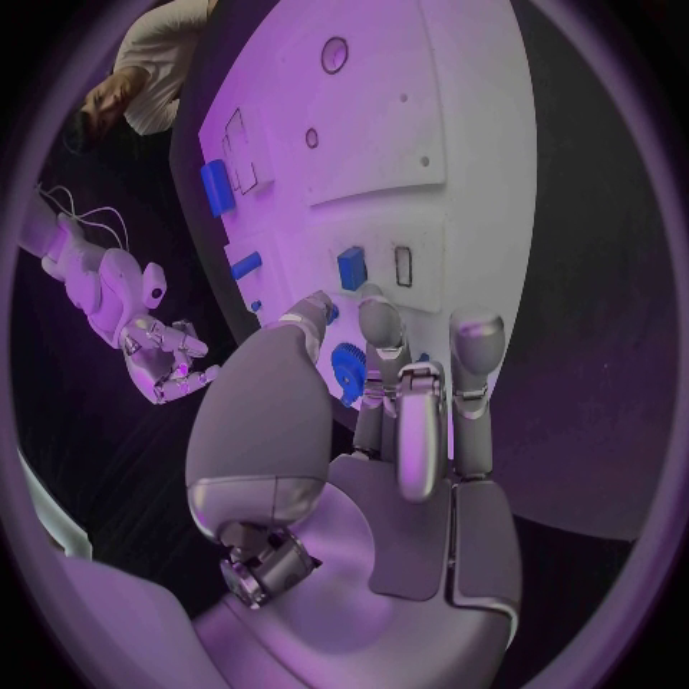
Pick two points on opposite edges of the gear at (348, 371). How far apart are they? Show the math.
Physical span ≈ 7.6 cm
Edge pixels: (348, 343), (348, 406)
Apparent span = 406 − 343 = 63 px
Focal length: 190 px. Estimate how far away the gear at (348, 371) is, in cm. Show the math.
Depth = focal length × physical span / apparent span = 190 × 7.6 / 63 = 22.9 cm
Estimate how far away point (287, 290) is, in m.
0.227
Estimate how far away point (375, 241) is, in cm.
12.4
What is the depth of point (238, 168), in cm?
15.0
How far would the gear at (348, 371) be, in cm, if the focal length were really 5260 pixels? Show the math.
Depth = focal length × physical span / apparent span = 5260 × 7.6 / 63 = 634.5 cm
